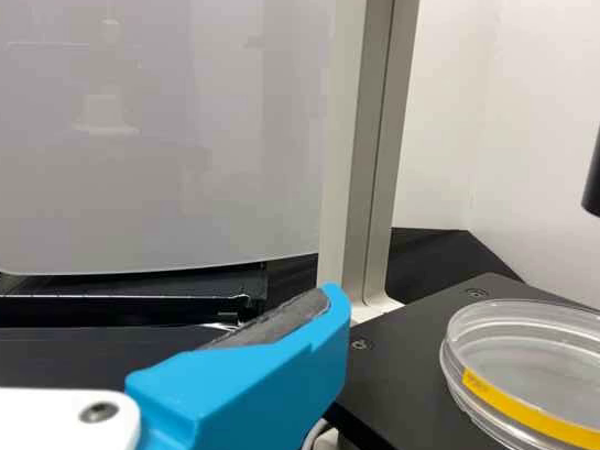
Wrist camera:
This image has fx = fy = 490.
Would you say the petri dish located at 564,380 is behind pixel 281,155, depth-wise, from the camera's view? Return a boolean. False
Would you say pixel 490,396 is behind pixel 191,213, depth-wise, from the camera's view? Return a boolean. False
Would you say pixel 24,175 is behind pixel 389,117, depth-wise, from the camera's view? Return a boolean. True
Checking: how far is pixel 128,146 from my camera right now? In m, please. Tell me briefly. 0.325 m from the camera.
